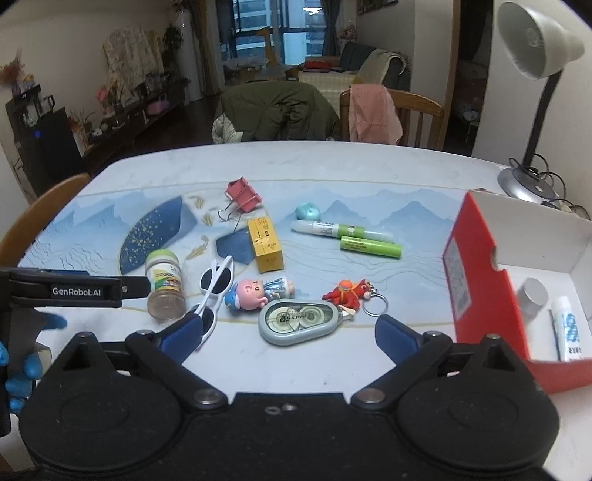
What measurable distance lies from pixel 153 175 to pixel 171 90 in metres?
3.895

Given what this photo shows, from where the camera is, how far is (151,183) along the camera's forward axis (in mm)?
535

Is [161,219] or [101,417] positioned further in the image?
[161,219]

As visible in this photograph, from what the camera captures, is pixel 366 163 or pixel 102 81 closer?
pixel 366 163

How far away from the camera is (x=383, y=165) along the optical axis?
52.4 centimetres

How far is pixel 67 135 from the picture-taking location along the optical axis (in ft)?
5.382

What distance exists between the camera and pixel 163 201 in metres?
0.477

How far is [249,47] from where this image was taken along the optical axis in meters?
3.766

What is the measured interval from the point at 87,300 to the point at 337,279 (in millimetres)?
264

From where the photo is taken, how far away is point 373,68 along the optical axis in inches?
70.74

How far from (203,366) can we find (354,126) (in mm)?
1076

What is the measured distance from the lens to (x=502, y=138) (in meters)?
0.753

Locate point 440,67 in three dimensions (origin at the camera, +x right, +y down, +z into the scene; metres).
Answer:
(1.110, -1.372, 1.471)

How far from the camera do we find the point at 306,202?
1.448 feet

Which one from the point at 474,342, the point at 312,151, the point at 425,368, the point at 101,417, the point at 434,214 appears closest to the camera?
the point at 101,417

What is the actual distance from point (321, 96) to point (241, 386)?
1175mm

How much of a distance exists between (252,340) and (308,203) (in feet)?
0.712

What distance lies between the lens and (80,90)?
189.5 cm

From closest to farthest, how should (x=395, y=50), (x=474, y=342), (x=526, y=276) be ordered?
(x=474, y=342), (x=526, y=276), (x=395, y=50)

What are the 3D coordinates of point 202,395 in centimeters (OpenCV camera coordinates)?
(-2.1, 3.3, 5.6)

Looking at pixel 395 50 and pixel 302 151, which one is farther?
pixel 395 50

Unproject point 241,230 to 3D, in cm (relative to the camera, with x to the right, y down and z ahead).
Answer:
(-7.2, -3.3, 40.2)

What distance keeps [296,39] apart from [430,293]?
4.925 m
